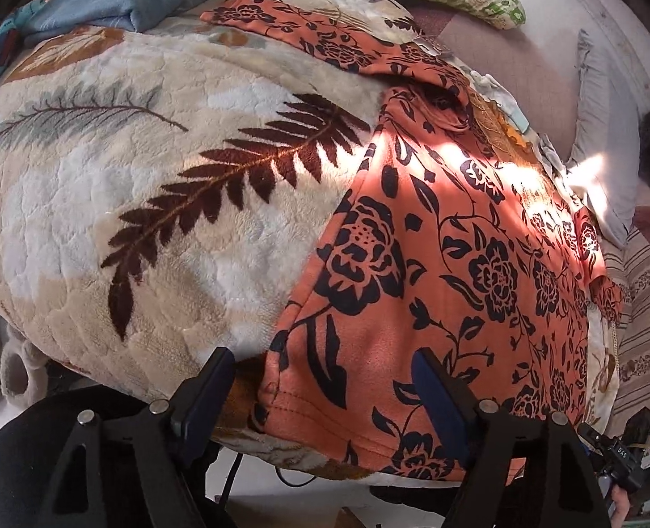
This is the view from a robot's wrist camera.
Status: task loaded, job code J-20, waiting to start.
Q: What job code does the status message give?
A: The job code is J-20.
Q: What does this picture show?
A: An orange garment with a black flower pattern is spread out on a cream blanket with a leaf print, with dark gripper jaws in the foreground.
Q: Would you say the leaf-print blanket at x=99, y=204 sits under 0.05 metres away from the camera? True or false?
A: False
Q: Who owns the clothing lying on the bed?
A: Can't tell from the photo.
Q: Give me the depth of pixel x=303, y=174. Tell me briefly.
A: Around 0.165 metres.
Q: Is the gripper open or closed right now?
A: The gripper is open, with a wide gap between its two jaws.
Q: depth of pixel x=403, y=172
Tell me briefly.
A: Maybe 0.189 metres.
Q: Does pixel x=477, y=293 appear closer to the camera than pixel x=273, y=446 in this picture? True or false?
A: False
